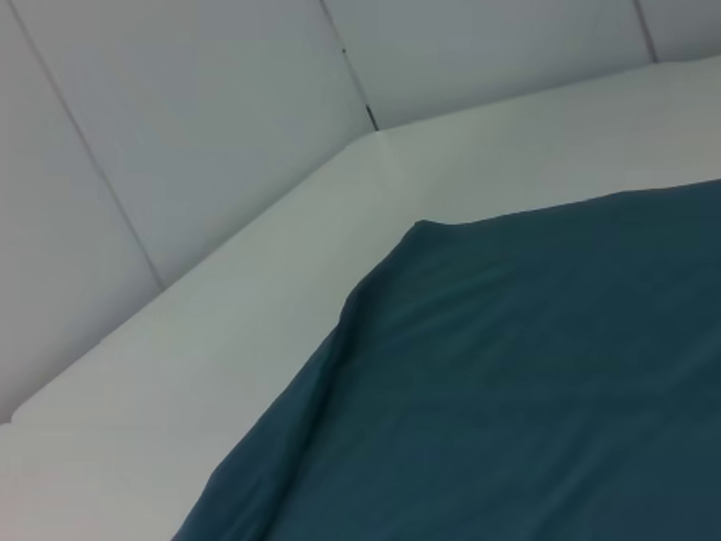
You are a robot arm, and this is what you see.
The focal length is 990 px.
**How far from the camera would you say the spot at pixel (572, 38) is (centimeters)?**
Close to 102.1 centimeters.

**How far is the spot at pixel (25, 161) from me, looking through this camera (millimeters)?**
Somewhere near 912 millimeters.

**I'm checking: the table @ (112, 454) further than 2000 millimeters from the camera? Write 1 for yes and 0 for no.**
0

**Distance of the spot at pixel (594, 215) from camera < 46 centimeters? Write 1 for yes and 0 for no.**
0

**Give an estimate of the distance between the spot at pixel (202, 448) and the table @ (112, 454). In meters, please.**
I'd say 0.089 meters.

